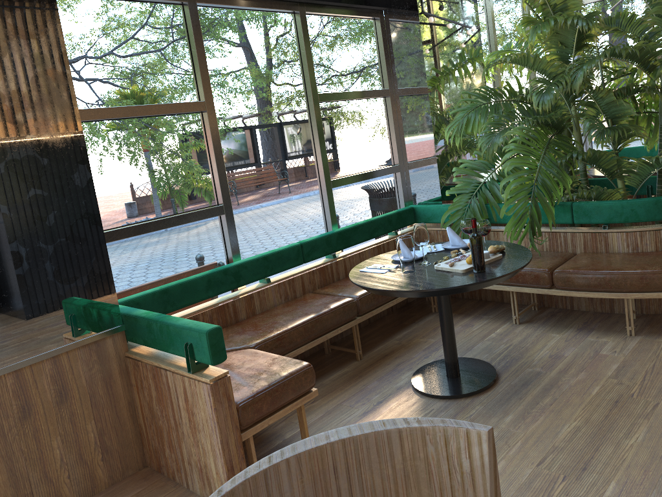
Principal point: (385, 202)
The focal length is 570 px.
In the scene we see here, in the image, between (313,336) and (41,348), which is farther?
(313,336)

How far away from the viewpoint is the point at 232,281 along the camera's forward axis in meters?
3.76

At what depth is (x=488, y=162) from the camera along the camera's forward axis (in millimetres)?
4903

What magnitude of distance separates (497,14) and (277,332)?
16.5 feet

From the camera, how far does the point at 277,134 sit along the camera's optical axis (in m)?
4.32

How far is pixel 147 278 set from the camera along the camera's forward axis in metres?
3.53

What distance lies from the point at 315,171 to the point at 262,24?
119 cm

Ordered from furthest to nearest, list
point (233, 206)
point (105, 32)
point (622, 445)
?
point (233, 206) → point (105, 32) → point (622, 445)

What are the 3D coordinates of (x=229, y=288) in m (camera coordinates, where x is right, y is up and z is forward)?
(-1.02, -0.56, 3.74)

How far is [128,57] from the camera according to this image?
136 inches

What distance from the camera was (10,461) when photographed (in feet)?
8.44

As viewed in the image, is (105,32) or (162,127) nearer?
(105,32)

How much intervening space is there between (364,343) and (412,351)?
44 cm

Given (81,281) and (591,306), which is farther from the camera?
(591,306)

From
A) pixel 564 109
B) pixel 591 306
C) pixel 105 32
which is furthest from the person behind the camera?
pixel 564 109

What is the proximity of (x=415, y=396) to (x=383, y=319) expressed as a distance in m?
1.45

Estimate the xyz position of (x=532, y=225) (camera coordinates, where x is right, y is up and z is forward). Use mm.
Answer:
(1079, -169, 4224)

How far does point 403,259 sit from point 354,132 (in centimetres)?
196

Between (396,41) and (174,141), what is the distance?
233 cm

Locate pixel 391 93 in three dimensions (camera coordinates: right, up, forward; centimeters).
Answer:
(5, 100, 526)

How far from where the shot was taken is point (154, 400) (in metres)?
2.85

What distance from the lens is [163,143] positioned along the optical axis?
3.62 meters

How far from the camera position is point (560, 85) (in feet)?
13.8
